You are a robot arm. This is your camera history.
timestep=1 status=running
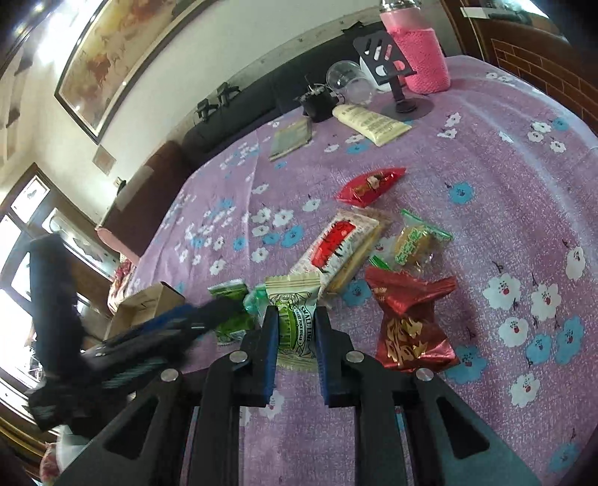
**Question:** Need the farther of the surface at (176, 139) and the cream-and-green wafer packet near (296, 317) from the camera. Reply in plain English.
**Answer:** Depth comparison of the surface at (176, 139) and the cream-and-green wafer packet near (296, 317): the farther is the surface at (176, 139).

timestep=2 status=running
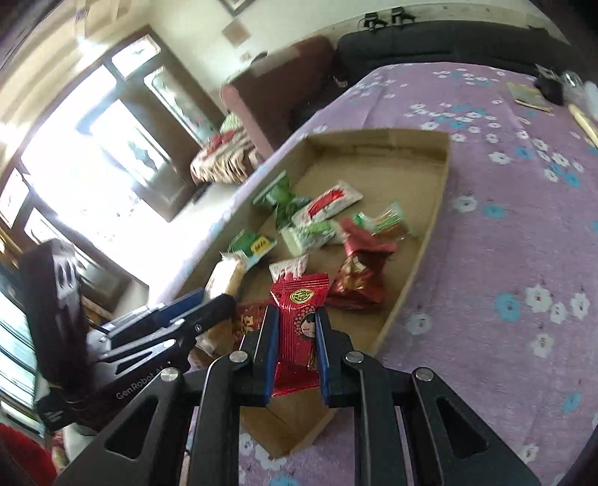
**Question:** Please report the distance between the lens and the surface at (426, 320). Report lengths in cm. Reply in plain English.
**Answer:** In this image, the depth of the surface at (426, 320) is roughly 13.6 centimeters.

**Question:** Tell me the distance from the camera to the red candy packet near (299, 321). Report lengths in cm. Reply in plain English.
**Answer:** The camera is separated from the red candy packet near (299, 321) by 11.6 centimeters.

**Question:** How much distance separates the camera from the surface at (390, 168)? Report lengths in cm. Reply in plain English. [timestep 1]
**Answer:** The surface at (390, 168) is at a depth of 20.4 centimeters.

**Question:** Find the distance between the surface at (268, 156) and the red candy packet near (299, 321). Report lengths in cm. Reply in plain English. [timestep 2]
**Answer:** The distance from the surface at (268, 156) to the red candy packet near (299, 321) is 144.4 centimeters.

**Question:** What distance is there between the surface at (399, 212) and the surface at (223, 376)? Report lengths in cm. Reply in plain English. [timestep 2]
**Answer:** The actual distance between the surface at (399, 212) and the surface at (223, 376) is close to 16.8 centimeters.

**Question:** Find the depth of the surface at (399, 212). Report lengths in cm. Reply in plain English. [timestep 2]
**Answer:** In camera coordinates, the surface at (399, 212) has a depth of 17.1 centimeters.

